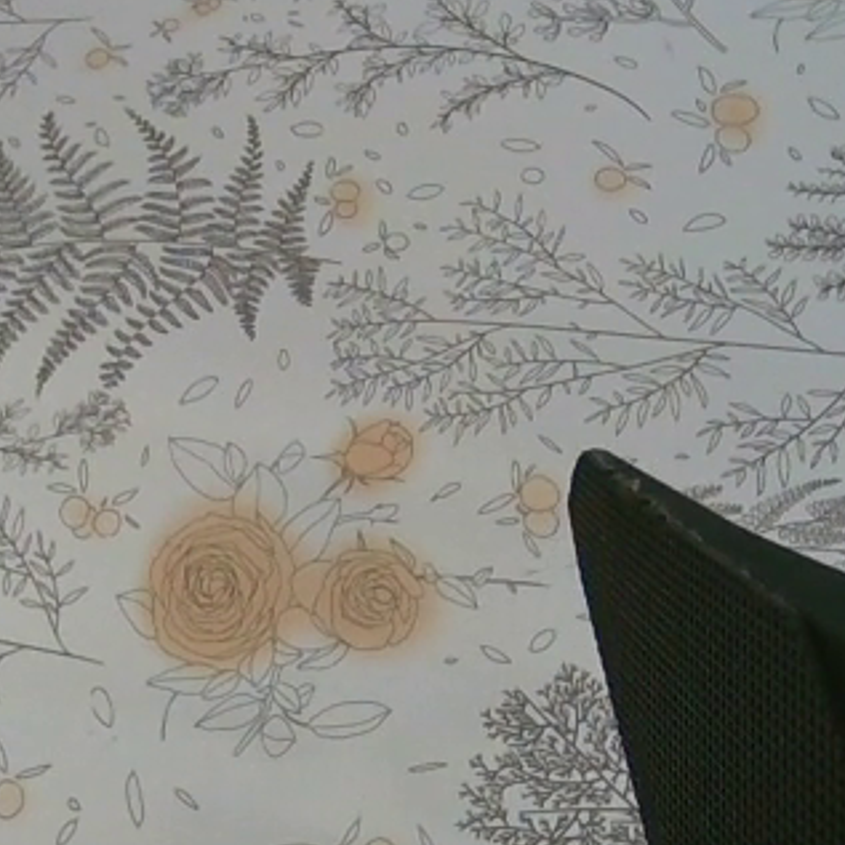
Q: Which half of a non-mirrored copy of this photo contains the orange rose near (219,571), right or left?
A: left
Q: Would you be wrong to say the orange rose near (219,571) is in neither the centre nor the right of the picture?
A: no
